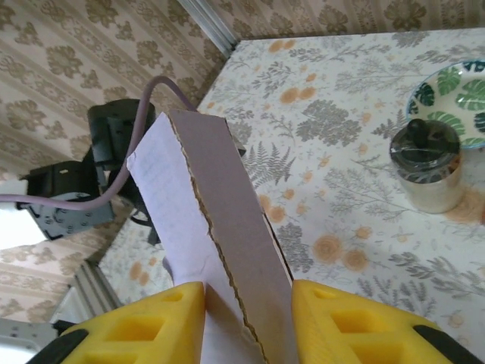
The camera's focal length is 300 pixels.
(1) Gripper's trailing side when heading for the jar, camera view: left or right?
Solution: left
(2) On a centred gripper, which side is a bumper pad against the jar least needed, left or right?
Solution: left
